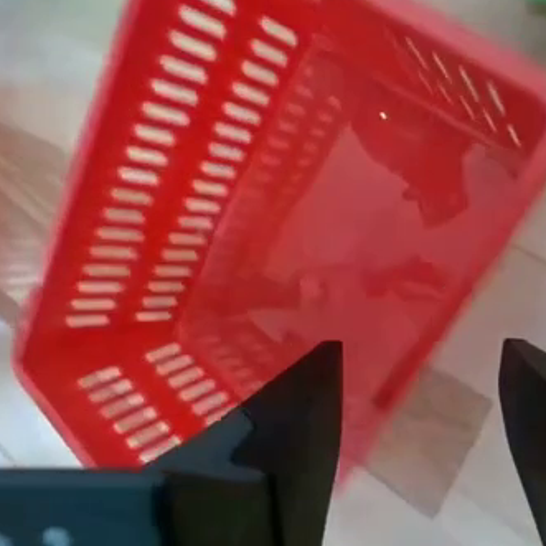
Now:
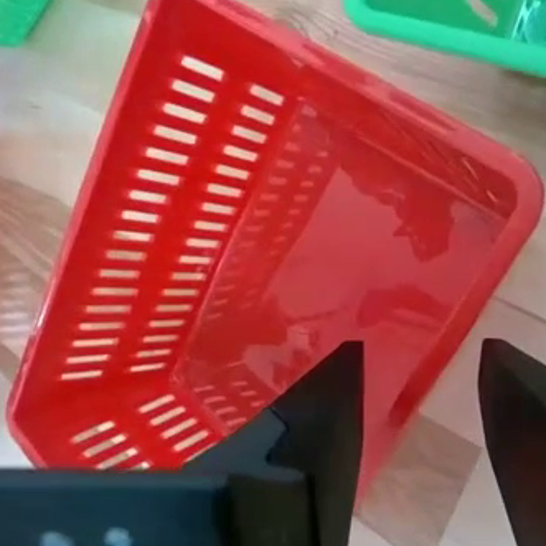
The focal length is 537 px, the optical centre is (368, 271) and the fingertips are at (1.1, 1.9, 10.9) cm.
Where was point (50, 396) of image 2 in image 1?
[55, 346]
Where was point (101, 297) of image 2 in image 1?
[105, 246]
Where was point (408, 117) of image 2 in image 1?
[433, 36]
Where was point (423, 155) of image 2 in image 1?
[441, 92]
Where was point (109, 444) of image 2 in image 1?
[117, 391]
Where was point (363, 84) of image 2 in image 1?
[385, 2]
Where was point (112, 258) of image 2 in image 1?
[117, 204]
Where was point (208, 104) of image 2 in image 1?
[218, 38]
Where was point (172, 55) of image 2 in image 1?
out of view
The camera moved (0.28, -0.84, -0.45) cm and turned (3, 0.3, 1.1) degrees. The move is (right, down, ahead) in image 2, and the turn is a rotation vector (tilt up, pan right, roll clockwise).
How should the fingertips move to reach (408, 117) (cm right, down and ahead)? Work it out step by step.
Same point in image 1: (433, 36)
Lens distortion: small
Corrected for the turn = (433, 36) rotated by (-3, -0.3, -1.1) degrees = (425, 68)
Parallax in y = 68 - 117 = -49 px
Pixels from centre = 68 - 271 = -203 px
Depth = (focal length * move down - pixels from centre * move ahead) / parallax = (537 * (-0.84) - (-203) * (-0.45)) / (-49) = (-451.08 - 91.35) / (-49) = -542.43 / (-49) = 11.1 cm
Right of the camera = (x - centre x) * depth / focal length = (408 - 368) * 11.1 / 537 = 0.8 cm
Down from the camera = (y - centre y) * depth / focal length = (117 - 271) * 11.1 / 537 = -3.2 cm
Offset = (right, down, depth) - fingertips = (0.8, -3.2, 11.1) - (1.1, 1.9, 10.9) = (-0.3, -5.1, 0.2) cm
Between the fingers? no
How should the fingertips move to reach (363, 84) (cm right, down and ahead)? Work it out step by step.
Same point in image 1: (385, 2)
Lens distortion: small
Corrected for the turn = (385, 2) rotated by (-3, -0.3, -1.1) degrees = (377, 36)
Parallax in y = 36 - 84 = -48 px
Pixels from centre = 36 - 271 = -235 px
Depth = (focal length * move down - pixels from centre * move ahead) / parallax = (537 * (-0.84) - (-235) * (-0.45)) / (-48) = (-451.08 - 105.75) / (-48) = -556.83 / (-48) = 11.6 cm
Right of the camera = (x - centre x) * depth / focal length = (363 - 368) * 11.6 / 537 = -0.1 cm
Down from the camera = (y - centre y) * depth / focal length = (84 - 271) * 11.6 / 537 = -4.0 cm
Offset = (right, down, depth) - fingertips = (-0.1, -4.0, 11.6) - (1.1, 1.9, 10.9) = (-1.2, -5.9, 0.7) cm
Between the fingers? no
